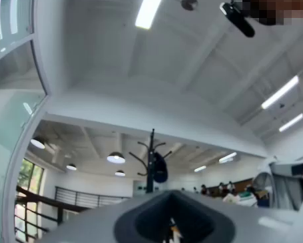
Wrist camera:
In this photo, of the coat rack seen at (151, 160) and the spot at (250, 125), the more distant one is the spot at (250, 125).
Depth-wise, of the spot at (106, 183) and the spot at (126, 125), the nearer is the spot at (126, 125).
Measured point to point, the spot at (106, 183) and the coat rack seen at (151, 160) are 19.3 feet apart.
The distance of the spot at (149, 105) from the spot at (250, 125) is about 14.5 feet.
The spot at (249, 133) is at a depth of 10.0 feet.
